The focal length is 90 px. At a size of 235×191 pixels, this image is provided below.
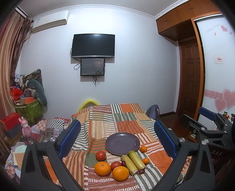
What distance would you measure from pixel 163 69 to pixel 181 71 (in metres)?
0.571

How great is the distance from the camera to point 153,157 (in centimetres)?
32.5

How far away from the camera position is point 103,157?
1.107 feet

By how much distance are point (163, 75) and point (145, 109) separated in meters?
0.867

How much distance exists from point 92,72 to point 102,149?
1199mm

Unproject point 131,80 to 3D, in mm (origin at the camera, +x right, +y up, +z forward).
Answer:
(267, 267, 1661)

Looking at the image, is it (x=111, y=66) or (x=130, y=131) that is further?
(x=111, y=66)

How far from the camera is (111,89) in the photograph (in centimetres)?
158.9

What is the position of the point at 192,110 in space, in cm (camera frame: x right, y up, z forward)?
(173.5, -36.9, 152.9)

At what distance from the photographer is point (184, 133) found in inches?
51.13

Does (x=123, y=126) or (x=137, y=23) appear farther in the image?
(x=137, y=23)

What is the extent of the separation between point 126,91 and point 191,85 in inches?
61.09

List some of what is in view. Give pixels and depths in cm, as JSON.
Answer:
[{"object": "striped cloth", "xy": [126, 123], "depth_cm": 68.1}, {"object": "tomatoes", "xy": [100, 155], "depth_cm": 33.6}, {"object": "purple plate", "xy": [122, 143], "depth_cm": 45.9}]

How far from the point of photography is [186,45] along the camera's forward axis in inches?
58.82

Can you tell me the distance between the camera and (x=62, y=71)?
129.9cm

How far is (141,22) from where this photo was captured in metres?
1.463

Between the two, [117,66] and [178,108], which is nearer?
[117,66]

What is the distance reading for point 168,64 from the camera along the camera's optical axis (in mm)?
1831
